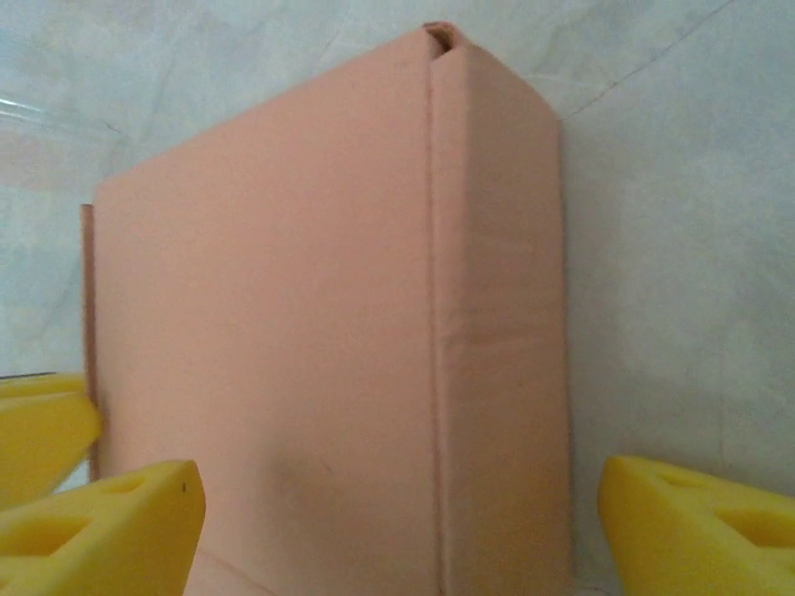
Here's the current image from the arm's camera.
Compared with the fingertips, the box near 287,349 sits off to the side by 2.2 cm to the left.
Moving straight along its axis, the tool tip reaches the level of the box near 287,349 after 1.5 cm.
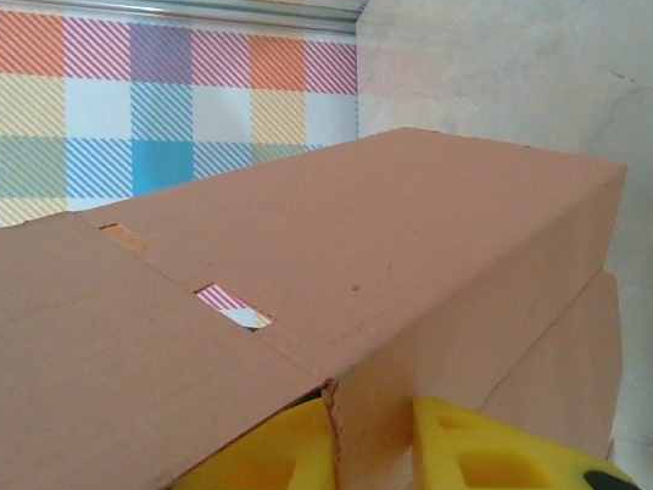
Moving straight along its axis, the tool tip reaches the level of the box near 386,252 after 2.8 cm.
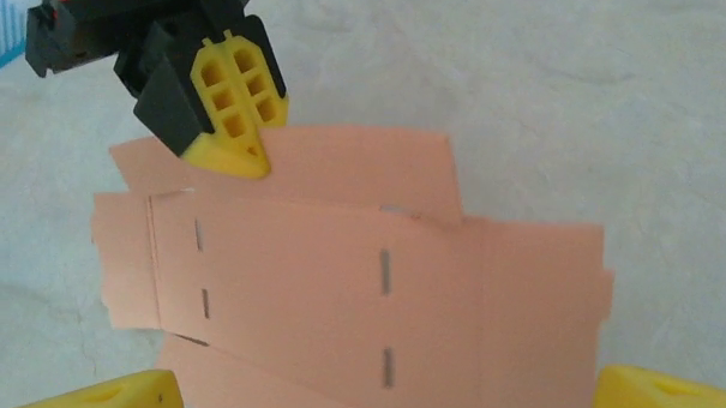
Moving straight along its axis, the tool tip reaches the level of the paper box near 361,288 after 11.2 cm.
